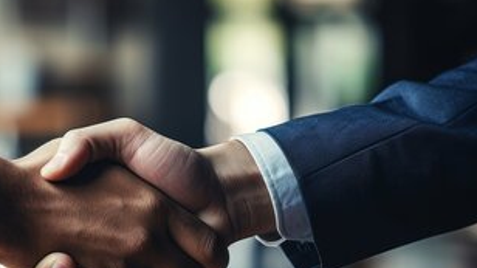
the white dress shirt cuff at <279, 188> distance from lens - 101.7 cm
